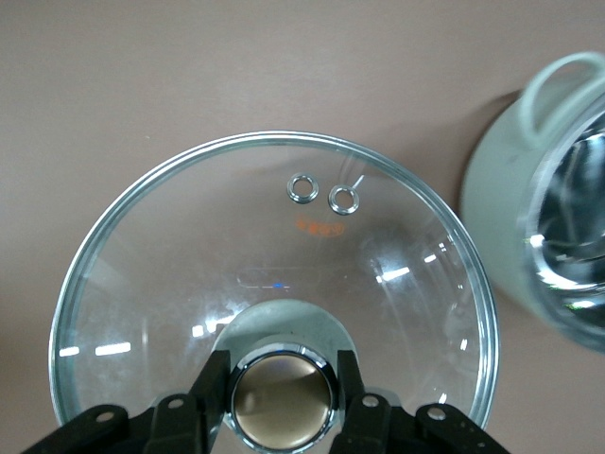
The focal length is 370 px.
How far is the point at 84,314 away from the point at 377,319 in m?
0.159

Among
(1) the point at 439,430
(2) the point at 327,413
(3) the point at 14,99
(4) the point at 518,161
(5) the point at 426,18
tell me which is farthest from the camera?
(3) the point at 14,99

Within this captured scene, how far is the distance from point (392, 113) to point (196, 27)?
0.703 feet

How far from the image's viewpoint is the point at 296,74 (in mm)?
370

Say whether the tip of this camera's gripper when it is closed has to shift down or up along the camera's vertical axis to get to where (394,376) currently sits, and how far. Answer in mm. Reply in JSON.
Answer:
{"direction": "down", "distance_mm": 24}

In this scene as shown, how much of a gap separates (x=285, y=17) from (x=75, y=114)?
0.796 feet

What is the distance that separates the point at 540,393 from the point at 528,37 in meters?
0.423

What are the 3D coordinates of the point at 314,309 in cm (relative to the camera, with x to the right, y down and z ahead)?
(0.4, 3.5, 16.5)

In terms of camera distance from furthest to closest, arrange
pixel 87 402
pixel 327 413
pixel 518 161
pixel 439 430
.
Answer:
pixel 518 161 → pixel 87 402 → pixel 327 413 → pixel 439 430

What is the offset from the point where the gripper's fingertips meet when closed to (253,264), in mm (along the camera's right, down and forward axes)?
(-17, -44, 32)

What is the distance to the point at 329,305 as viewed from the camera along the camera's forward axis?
202mm

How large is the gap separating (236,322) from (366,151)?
10.5cm

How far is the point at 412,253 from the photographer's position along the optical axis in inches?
7.82

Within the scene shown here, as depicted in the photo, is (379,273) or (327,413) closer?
(327,413)

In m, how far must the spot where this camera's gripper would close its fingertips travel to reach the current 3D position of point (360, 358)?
0.063

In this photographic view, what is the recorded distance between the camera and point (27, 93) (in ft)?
1.246

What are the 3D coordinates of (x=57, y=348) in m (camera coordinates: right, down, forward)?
(-0.128, 0.061, 0.187)

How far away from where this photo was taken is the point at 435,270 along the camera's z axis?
199 mm

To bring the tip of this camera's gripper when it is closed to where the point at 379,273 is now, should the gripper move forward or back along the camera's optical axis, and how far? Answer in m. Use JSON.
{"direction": "forward", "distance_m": 0.037}

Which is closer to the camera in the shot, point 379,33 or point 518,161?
point 518,161

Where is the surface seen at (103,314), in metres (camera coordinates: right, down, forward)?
(-0.107, 0.044, 0.193)

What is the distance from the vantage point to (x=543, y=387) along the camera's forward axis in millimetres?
465

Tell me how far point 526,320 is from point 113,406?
0.466 m

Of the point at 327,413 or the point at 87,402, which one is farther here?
the point at 87,402

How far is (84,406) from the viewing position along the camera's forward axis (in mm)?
190

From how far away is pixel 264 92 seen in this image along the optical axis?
0.375 meters

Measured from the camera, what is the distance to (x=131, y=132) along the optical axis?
38.9 centimetres
